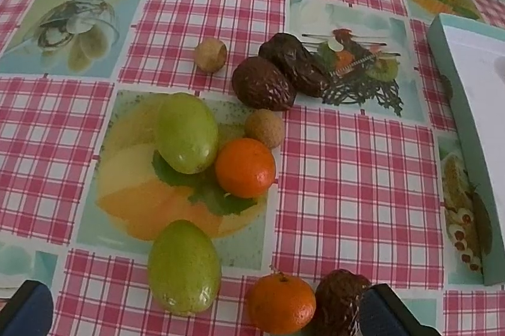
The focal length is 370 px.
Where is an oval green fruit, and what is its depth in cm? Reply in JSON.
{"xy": [185, 268], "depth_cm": 17.9}
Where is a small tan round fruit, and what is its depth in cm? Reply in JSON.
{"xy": [264, 129], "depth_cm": 22.6}
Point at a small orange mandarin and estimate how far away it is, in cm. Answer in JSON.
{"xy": [281, 304], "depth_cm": 17.4}
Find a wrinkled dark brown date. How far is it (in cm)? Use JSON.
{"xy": [338, 318], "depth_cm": 17.6}
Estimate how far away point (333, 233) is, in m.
0.219
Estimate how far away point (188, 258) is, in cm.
18.1
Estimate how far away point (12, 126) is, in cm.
25.3
